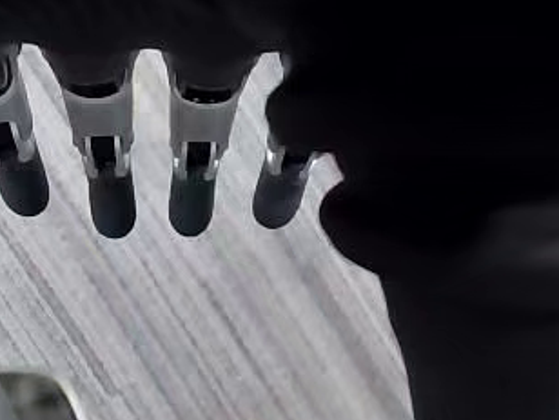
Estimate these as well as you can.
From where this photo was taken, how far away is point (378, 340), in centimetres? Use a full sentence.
Point (378, 340) appears at a camera distance of 56.9 cm.

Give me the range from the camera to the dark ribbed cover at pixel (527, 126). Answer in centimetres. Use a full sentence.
The dark ribbed cover at pixel (527, 126) lies at roughly 5.4 cm from the camera.

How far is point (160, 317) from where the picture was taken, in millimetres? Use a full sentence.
From the viewpoint of this photo, point (160, 317) is 445 mm away.

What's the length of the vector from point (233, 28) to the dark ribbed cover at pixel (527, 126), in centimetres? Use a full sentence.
The Euclidean distance from point (233, 28) to the dark ribbed cover at pixel (527, 126) measures 3.5 cm.

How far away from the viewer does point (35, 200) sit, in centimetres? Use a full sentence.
The camera is separated from point (35, 200) by 15.4 cm.

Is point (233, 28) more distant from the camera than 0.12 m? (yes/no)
no

